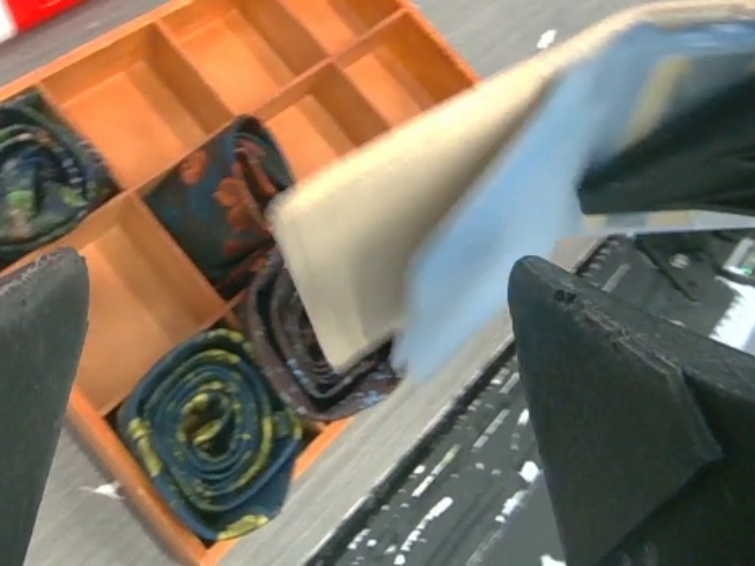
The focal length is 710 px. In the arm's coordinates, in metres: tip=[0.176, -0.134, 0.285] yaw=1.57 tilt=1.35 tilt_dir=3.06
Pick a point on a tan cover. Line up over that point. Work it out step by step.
Tan cover: at (352, 220)
Going straight down, the gripper lands at: (295, 264)
Offset right in the picture ≈ 0.004 m
Offset up in the picture ≈ 0.002 m
Picture right, in the arm's axes = (cos(yaw), sin(yaw)) = (cos(1.57), sin(1.57)) = (0.001, 1.000)
Picture up, in the arm's axes = (-sin(yaw), cos(yaw)) = (-1.000, 0.001)
Move = offset right * picture right + offset up * picture up = 0.004 * (0.001, 1.000) + 0.002 * (-1.000, 0.001) = (-0.002, 0.004) m
Target = tip + move = (0.176, -0.134) + (-0.002, 0.004) = (0.174, -0.130) m
Length of the move = sqrt((-0.002)^2 + 0.004^2) = 0.004 m
Lined up before the move (within 0.02 m)? 0.004 < 0.02, so yes
